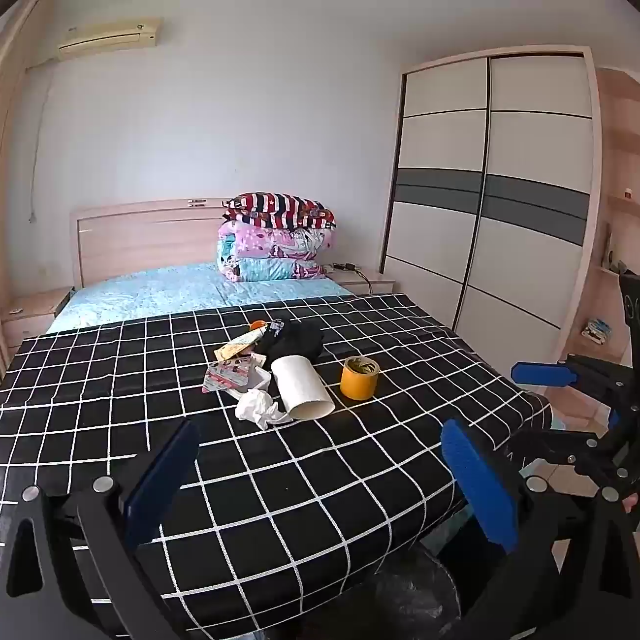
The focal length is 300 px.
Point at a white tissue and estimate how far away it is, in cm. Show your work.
Position in the image: (257, 407)
Edge pixels: (239, 399), (288, 421)
Size in the image = √((288 - 239)² + (421 - 399)²) = 54 px
Real size ≈ 6.1 cm
Depth = focal length × real size / size in the image = 300 × 6.1 / 54 = 33.9 cm
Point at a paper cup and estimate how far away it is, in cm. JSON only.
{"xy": [306, 399], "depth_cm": 33.8}
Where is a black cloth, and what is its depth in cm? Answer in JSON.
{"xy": [282, 518], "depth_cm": 22.8}
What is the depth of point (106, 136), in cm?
121.6
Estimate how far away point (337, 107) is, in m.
1.82
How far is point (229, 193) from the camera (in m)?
1.81
